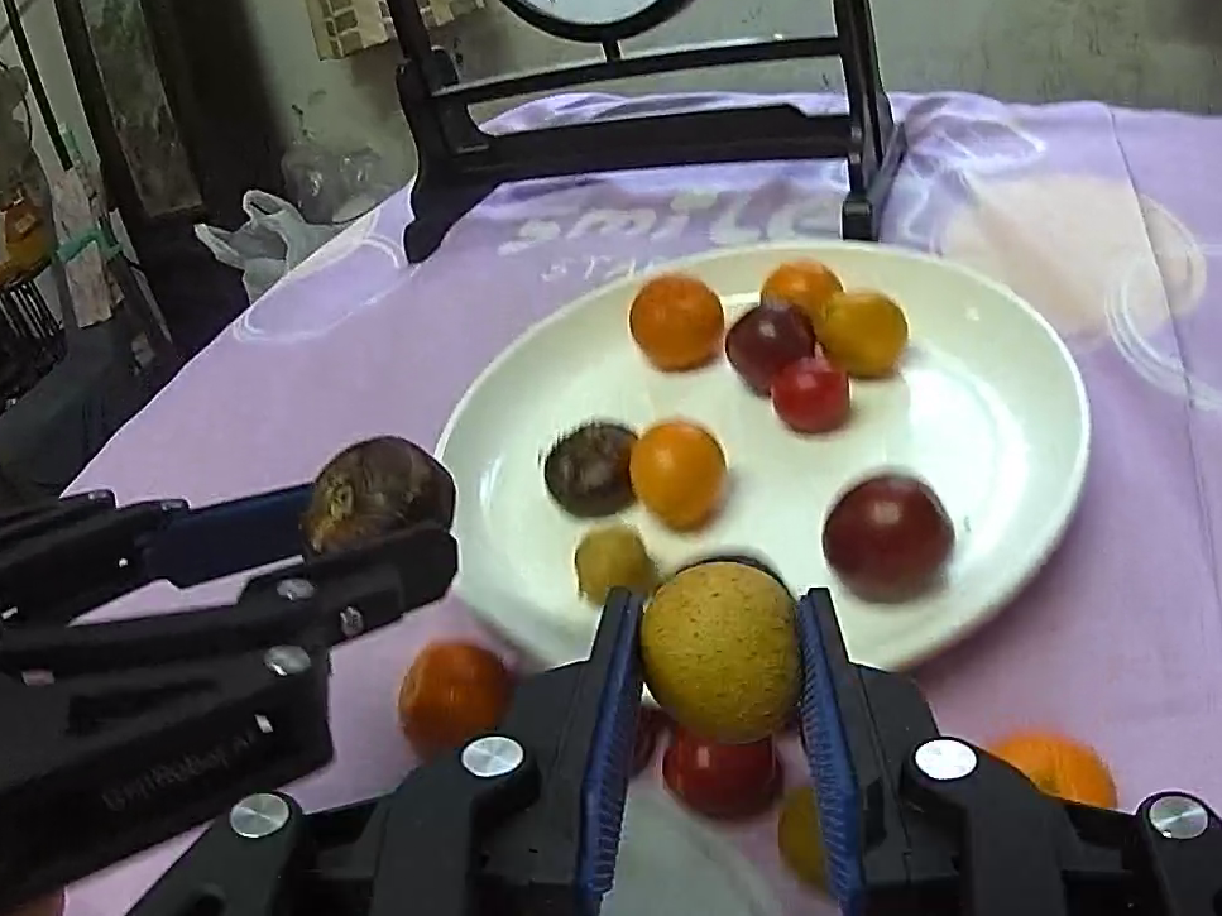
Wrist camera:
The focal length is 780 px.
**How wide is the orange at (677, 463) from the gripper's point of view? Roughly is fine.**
That'd be about 0.04 metres.

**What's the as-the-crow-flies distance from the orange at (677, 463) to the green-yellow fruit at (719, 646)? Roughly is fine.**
Roughly 0.17 metres in a straight line.

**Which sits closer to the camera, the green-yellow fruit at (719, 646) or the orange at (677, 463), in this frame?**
I'd say the green-yellow fruit.

